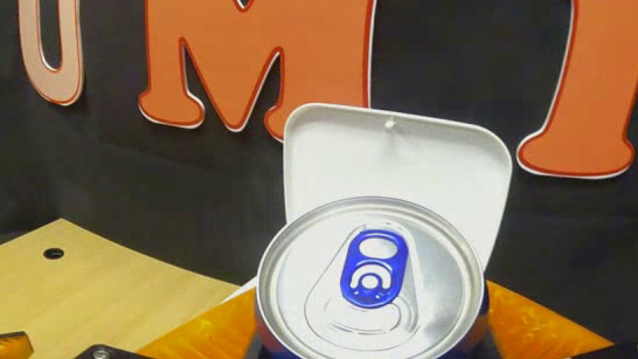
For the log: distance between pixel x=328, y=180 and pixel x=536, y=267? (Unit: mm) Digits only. 358
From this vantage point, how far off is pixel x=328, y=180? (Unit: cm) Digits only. 30.5
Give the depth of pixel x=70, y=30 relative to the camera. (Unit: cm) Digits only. 45.5
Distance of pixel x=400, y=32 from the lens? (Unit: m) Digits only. 0.339
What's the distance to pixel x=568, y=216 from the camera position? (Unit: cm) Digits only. 39.6
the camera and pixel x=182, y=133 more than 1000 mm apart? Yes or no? No.
